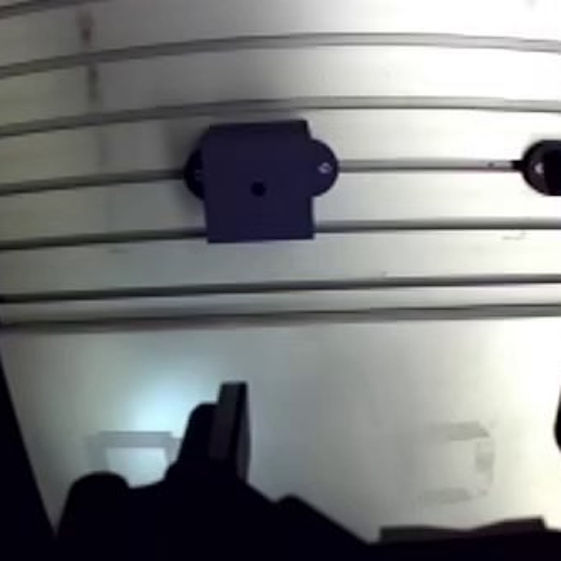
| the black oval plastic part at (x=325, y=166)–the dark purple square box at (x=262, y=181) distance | 76 millimeters |
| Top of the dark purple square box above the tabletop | 70 millimeters |
